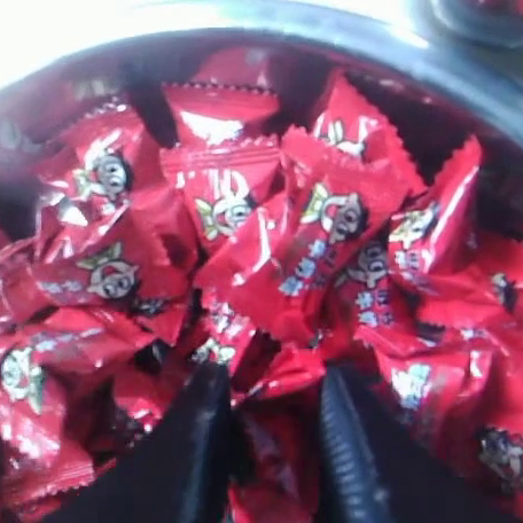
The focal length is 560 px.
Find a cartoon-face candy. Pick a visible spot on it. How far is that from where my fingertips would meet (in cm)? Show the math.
Where the fingertips would meet: at (276, 401), depth ≈ 12.0 cm
Cartoon-face candy: at (341, 215), depth ≈ 12.0 cm
Ahead = object depth − fingertip depth = 12.0 − 12.0 = 0.0 cm
Right of the fingertips ≈ 1.4 cm
Down from the fingertips ≈ -4.0 cm
Distance = √(ahead² + right² + down²) = √(0.0² + 1.4² + (-4.0)²) = 4.2 cm
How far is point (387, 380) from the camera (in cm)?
11.9
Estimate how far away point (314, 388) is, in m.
0.124
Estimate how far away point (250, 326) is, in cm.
12.8
